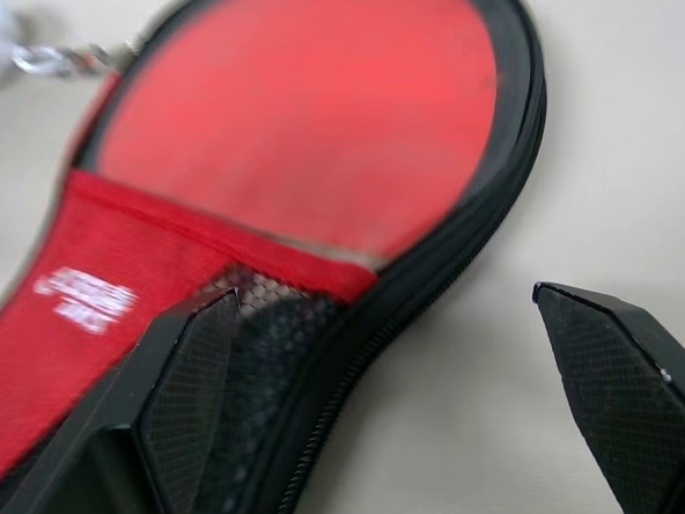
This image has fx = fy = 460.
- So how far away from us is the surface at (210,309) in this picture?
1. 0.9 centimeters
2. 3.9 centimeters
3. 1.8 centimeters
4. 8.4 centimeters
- 4. 8.4 centimeters
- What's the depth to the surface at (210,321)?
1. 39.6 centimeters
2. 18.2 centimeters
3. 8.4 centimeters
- 3. 8.4 centimeters
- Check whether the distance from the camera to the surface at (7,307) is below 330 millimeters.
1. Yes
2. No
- 1. Yes
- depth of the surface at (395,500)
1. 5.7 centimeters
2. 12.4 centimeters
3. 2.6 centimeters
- 2. 12.4 centimeters
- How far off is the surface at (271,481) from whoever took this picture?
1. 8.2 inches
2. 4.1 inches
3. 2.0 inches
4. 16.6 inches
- 2. 4.1 inches
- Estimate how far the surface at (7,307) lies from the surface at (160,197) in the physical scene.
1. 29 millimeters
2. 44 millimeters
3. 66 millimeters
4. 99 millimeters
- 3. 66 millimeters
